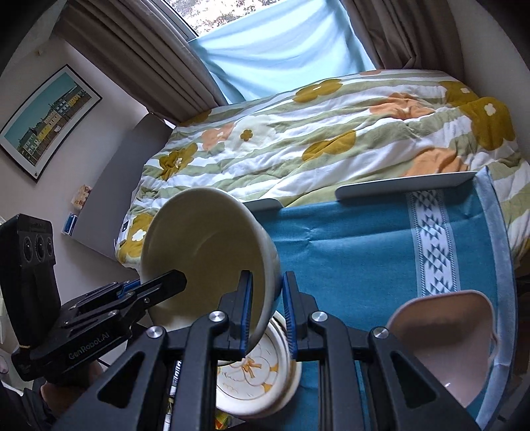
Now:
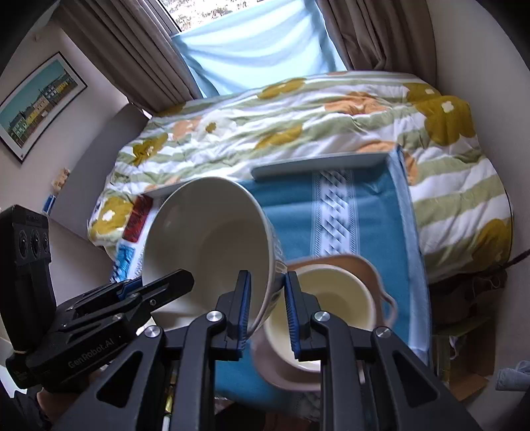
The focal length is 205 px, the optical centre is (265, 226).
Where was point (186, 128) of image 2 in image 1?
[217, 137]
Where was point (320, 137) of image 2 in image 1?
[377, 144]
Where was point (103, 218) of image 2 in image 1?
[133, 238]
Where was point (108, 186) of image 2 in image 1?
[134, 202]
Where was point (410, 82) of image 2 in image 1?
[444, 80]
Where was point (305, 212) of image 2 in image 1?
[406, 240]
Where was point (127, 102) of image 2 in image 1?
[146, 112]
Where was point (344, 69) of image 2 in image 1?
[373, 68]
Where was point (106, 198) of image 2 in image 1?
[134, 216]
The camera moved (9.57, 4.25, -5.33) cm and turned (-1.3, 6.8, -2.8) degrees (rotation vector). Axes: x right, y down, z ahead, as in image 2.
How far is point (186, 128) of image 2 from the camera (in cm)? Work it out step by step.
Same point in image 1: (217, 137)
Lens distortion: too large to triangulate
Estimated depth: about 93.8 cm
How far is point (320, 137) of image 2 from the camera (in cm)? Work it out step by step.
Same point in image 1: (377, 144)
Lens distortion: too large to triangulate
Estimated depth: about 55.1 cm
